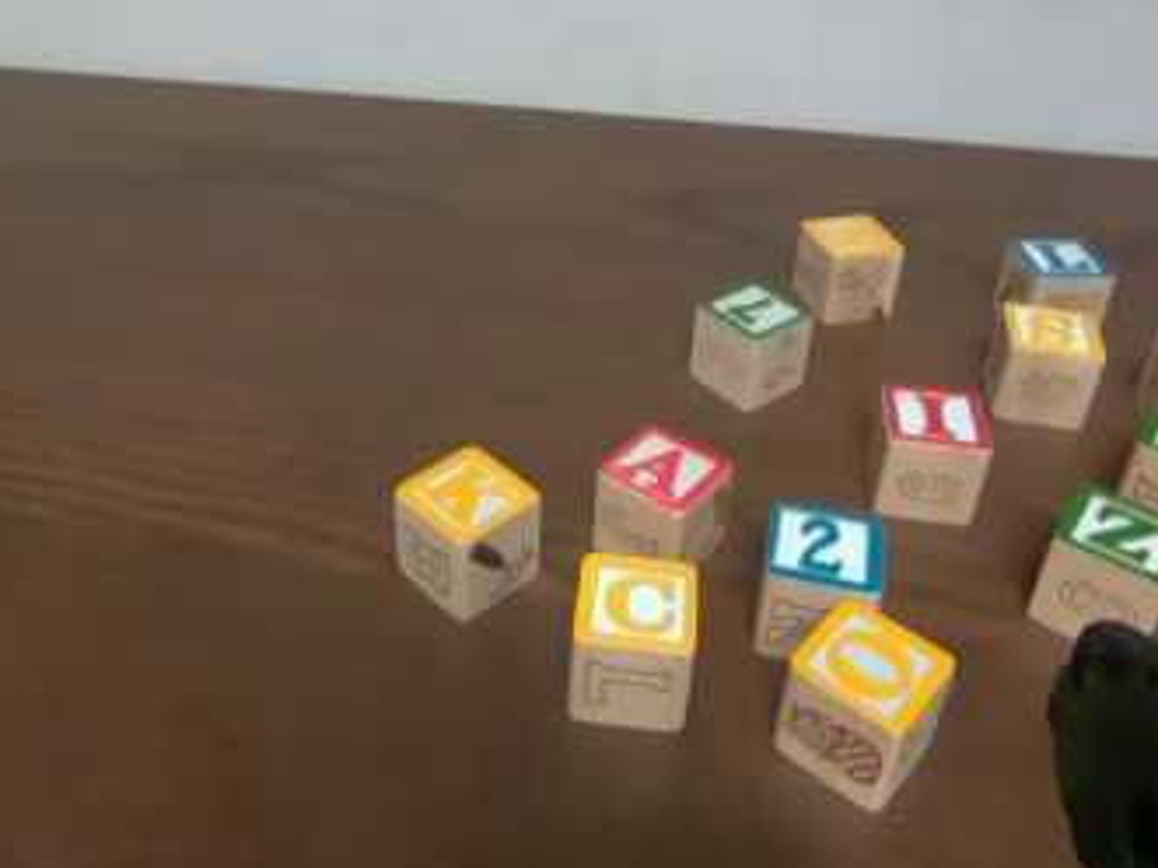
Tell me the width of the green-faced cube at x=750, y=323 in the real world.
38 millimeters.

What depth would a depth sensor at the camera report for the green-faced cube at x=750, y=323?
389 millimeters.

